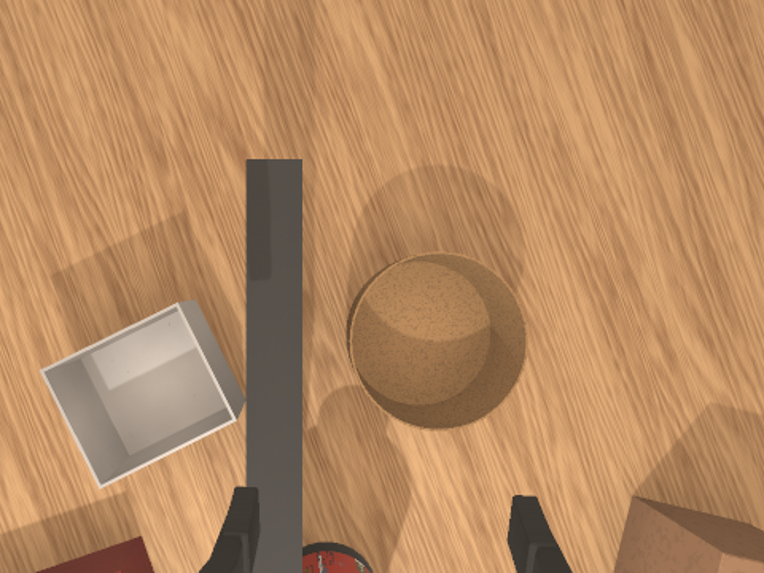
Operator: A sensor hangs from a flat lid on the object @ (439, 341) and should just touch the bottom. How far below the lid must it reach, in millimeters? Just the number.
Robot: 58
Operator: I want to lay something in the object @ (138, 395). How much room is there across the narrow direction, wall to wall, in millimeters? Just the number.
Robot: 69
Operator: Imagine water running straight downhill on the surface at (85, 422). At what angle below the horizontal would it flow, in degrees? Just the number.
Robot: 90
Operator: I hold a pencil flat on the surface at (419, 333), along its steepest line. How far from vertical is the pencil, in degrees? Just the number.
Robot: 90
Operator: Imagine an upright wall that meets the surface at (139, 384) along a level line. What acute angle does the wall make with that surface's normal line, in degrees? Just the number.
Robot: 0
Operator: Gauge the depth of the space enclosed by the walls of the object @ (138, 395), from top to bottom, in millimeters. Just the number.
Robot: 60
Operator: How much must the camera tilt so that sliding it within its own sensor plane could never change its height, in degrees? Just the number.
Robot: 8
